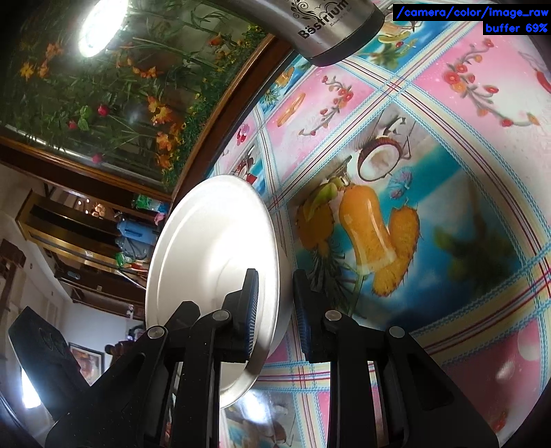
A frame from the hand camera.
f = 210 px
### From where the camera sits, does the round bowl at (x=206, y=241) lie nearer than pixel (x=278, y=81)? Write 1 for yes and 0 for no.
1

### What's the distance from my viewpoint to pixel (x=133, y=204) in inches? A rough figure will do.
About 47in

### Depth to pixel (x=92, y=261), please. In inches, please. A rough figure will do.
About 63in

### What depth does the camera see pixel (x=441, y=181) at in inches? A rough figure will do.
About 3in

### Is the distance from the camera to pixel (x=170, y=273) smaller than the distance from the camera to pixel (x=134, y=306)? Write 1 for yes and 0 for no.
1

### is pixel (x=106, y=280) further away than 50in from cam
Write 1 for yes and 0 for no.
1

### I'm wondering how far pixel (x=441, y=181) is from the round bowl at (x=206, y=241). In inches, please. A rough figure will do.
About 7in

